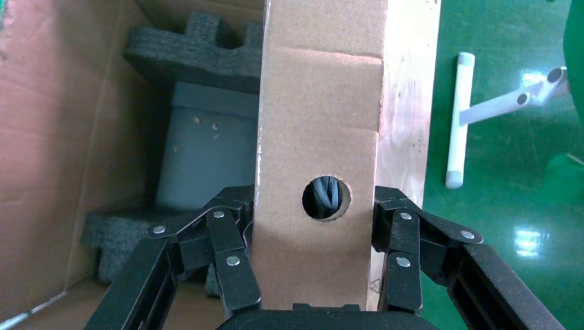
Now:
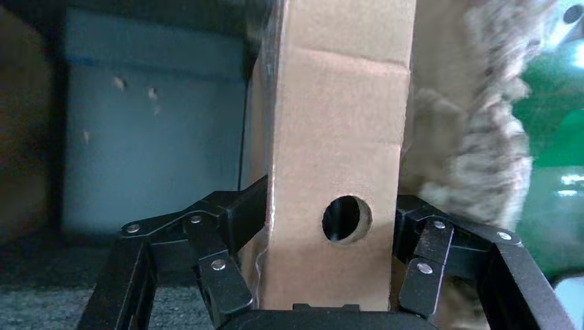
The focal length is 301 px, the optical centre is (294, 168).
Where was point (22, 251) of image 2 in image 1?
[137, 211]
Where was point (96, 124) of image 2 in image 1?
[181, 143]
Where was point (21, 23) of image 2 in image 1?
[151, 87]
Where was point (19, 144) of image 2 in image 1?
[140, 152]
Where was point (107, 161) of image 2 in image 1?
[185, 166]
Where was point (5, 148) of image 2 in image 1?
[134, 154]
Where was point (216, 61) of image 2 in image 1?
[253, 108]
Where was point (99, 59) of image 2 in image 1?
[188, 107]
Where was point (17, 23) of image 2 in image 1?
[150, 87]
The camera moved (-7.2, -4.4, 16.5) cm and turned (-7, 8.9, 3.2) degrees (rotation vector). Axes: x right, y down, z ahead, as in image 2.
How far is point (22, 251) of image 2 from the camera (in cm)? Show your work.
Match in image 1: (137, 211)
Lens distortion: small
With the camera's turn undone = (137, 211) rotated by (7, -8.9, -3.2) degrees = (76, 187)
Shift in y = 187 - 251 = -64 px
Pixels from centre = 187 - 168 = 19 px
Depth = (focal length * move down - pixels from centre * move ahead) / shift = (301 * (-4.4) - 19 * 16.5) / (-64) = (-1324.4 - 313.5) / (-64) = -1637.9 / (-64) = 25.6 cm
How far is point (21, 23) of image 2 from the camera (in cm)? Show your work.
Match in image 1: (151, 87)
Lens distortion: small
With the camera's turn undone = (151, 87) rotated by (7, -8.9, -3.2) degrees = (74, 47)
Shift in x = 74 - 21 = 53 px
Pixels from centre = 74 - 294 = -220 px
Depth = (focal length * move right - pixels from centre * move ahead) / shift = (301 * (-7.2) - (-220) * 16.5) / 53 = (-2167.2 - (-3630)) / 53 = 1462.8 / 53 = 27.6 cm
